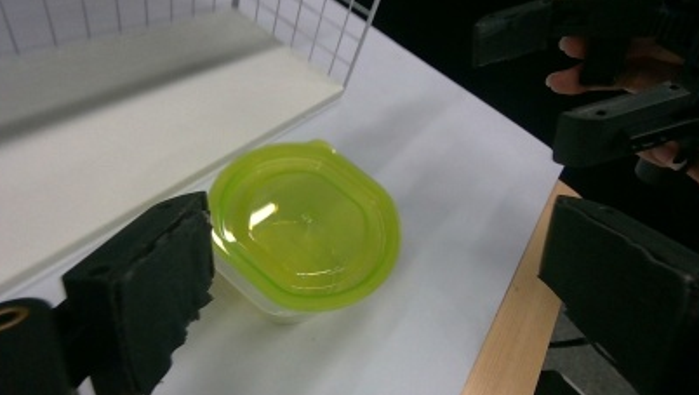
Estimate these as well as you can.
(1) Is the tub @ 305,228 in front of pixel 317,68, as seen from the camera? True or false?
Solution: true
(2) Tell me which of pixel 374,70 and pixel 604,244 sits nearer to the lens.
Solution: Going with pixel 604,244.
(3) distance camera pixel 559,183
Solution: Around 17.9 in.
